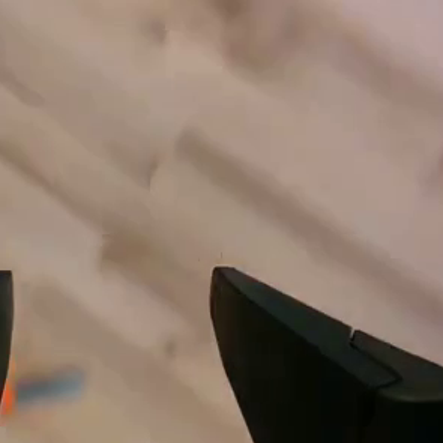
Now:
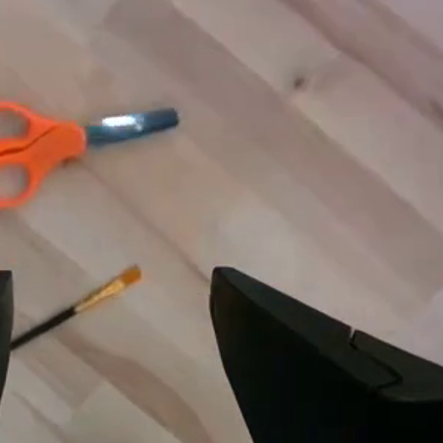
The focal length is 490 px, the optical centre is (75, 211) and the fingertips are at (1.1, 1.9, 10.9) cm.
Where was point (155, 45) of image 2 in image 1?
[66, 323]
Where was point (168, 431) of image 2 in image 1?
out of view
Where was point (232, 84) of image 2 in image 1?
[123, 351]
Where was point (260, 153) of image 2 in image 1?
[151, 405]
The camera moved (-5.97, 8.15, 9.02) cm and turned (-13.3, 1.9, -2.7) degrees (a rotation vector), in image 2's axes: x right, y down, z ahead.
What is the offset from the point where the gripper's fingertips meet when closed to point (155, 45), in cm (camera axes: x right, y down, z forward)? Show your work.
In image 1: (66, 323)
Lens distortion: small
Corrected for the turn = (66, 323) rotated by (13.3, -1.9, 2.7) degrees = (48, 207)
Shift in y = 207 − 45 = 162 px
Pixels from centre = 207 − 211 = -4 px
Depth = (focal length × move down − pixels from centre × move ahead) / shift = (490 × 8.15 − (-4) × 9.02) / 162 = (3993.5 − (-36.08)) / 162 = 4029.58 / 162 = 24.9 cm
Right of the camera = (x − centre x) × depth / focal length = (155 − 75) × 24.9 / 490 = 4.1 cm
Down from the camera = (y − centre y) × depth / focal length = (45 − 211) × 24.9 / 490 = -8.4 cm
Offset = (right, down, depth) − fingertips = (4.1, -8.4, 24.9) − (1.1, 1.9, 10.9) = (3.0, -10.3, 14.0) cm
If I closed now, would that point be between the fingertips? no
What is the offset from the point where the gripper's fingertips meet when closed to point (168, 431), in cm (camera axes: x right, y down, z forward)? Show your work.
In image 1: out of view, so can't triangulate
Depth by eye ≈ 29.4 cm
Right of the camera ≈ 5.7 cm
Down from the camera ≈ 13.4 cm
Offset = (right, down, depth) − fingertips = (5.7, 13.4, 29.4) − (1.1, 1.9, 10.9) = (4.6, 11.5, 18.5) cm
If I closed now, would that point be between the fingertips? no
